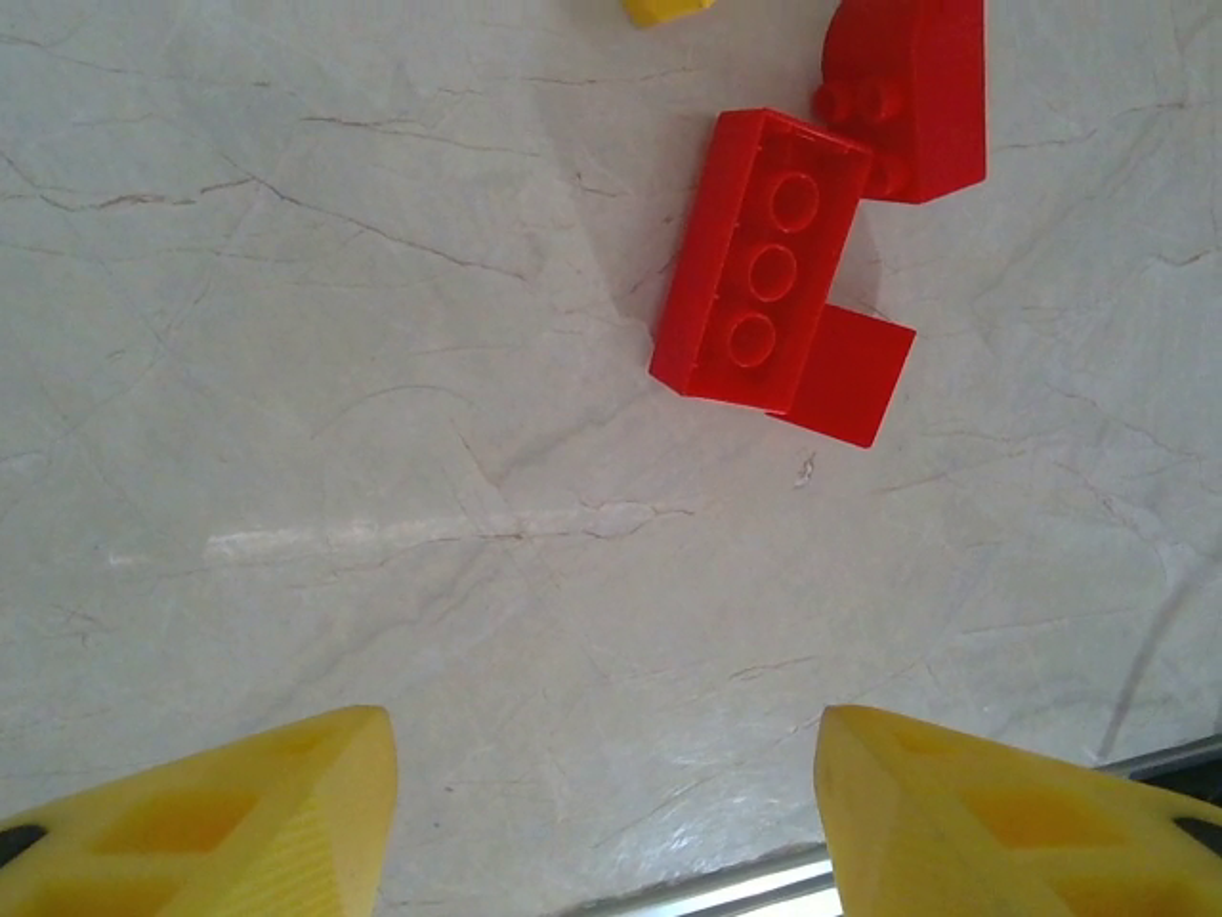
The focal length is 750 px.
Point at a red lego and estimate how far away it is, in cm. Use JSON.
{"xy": [902, 90], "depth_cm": 16.0}
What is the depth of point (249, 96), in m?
0.142
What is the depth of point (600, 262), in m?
0.179
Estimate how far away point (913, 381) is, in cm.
22.8
